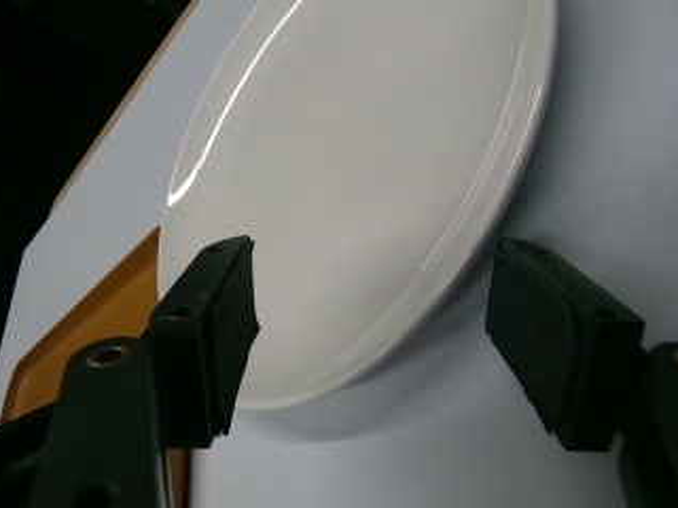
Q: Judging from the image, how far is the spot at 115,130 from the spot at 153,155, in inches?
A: 6.2 in
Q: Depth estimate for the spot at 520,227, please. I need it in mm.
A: 122 mm
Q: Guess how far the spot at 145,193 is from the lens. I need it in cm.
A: 35.2 cm
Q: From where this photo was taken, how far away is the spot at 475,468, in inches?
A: 4.2 in
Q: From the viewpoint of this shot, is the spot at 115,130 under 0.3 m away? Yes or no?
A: no
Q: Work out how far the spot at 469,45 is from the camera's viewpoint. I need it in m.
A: 0.148 m
